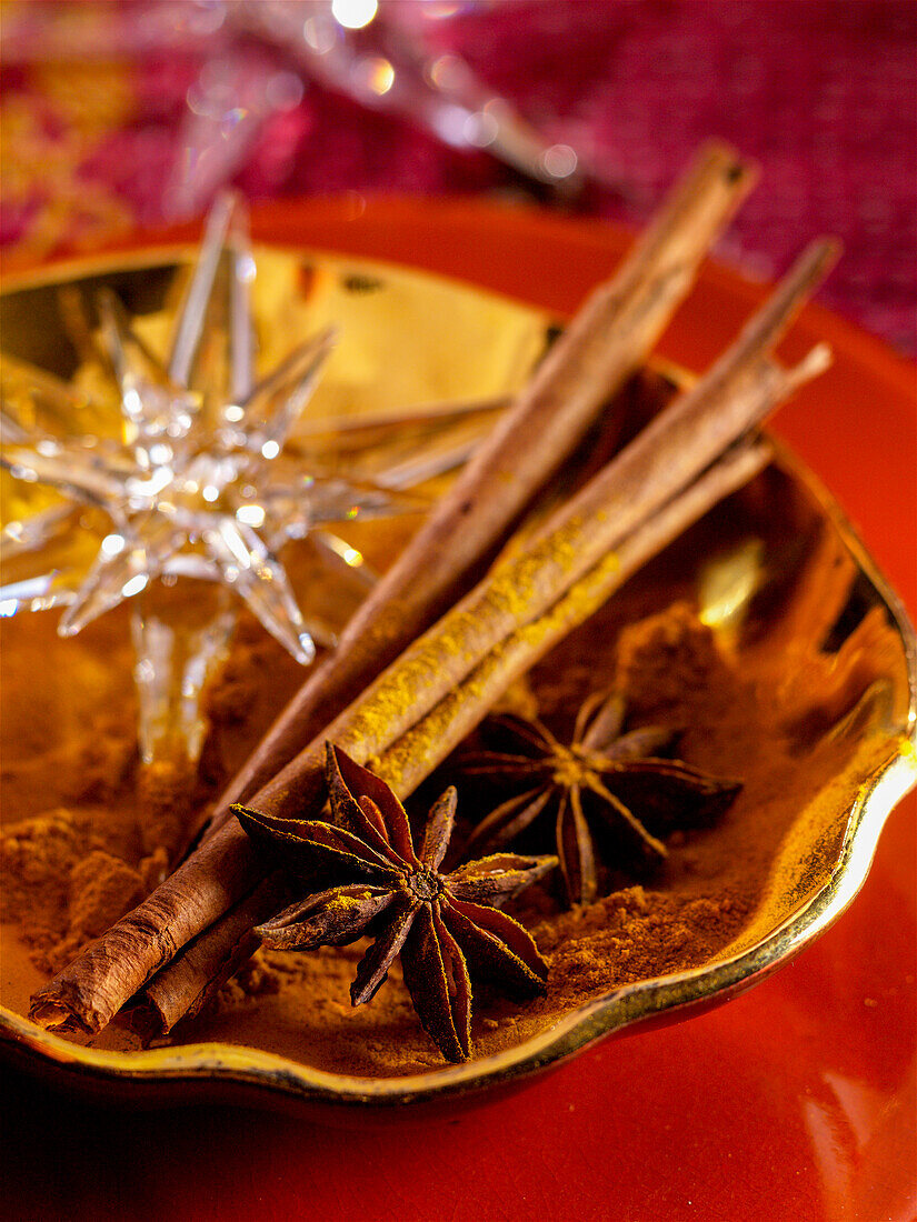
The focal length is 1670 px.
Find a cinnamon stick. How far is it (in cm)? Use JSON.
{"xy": [460, 645], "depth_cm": 13.3}
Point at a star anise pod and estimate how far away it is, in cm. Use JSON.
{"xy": [404, 902], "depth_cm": 11.8}
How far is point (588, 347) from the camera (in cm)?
16.1
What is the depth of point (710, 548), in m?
0.156
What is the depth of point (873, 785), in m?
0.120
